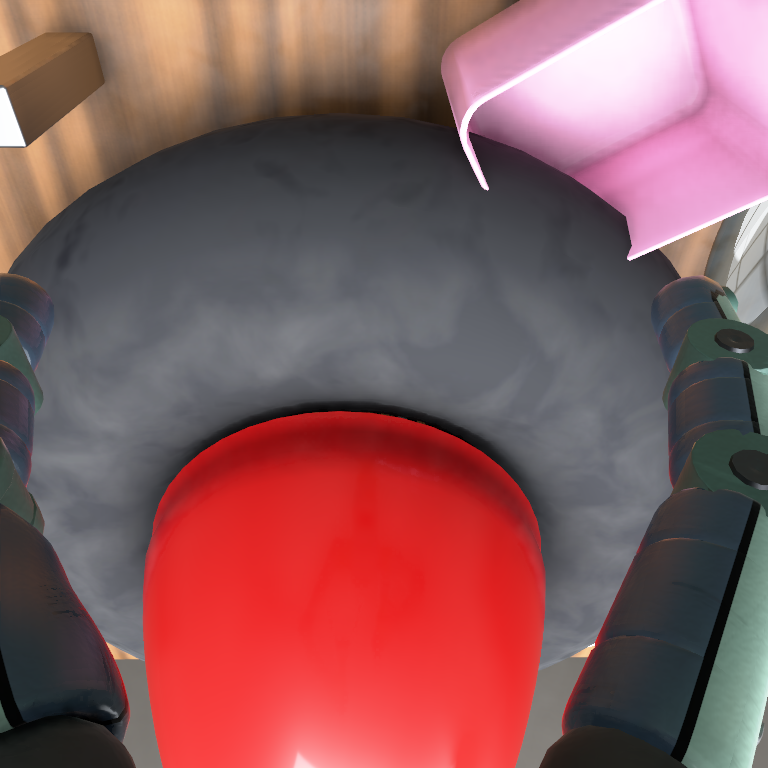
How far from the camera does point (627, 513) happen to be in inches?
16.28

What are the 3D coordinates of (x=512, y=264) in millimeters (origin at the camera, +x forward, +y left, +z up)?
(317, -65, 61)

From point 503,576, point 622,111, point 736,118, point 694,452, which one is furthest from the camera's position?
point 622,111

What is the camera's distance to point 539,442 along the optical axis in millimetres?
374

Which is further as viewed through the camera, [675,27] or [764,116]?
[675,27]

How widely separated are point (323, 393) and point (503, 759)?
8.38 inches

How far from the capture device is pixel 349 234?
12.06 inches

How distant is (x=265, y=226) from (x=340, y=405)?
11.5 centimetres

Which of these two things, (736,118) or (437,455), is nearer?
(437,455)

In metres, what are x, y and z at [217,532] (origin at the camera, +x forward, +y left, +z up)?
(0.325, 0.087, -0.077)

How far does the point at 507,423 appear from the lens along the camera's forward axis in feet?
1.195

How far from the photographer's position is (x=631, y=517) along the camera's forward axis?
416mm

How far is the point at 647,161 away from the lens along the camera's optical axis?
403mm

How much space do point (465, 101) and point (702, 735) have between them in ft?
1.018

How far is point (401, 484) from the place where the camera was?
1.070 feet

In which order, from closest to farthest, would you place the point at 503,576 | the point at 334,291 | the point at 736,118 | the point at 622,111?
the point at 334,291
the point at 503,576
the point at 736,118
the point at 622,111

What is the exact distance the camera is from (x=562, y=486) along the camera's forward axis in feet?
1.332

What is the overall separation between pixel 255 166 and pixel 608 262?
0.193 meters

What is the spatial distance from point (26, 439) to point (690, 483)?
70 millimetres

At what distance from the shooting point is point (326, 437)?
0.341 meters

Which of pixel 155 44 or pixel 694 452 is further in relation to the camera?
pixel 155 44

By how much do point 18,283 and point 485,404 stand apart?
28.7 centimetres

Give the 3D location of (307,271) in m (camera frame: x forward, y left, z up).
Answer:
(0.307, 0.038, 0.055)
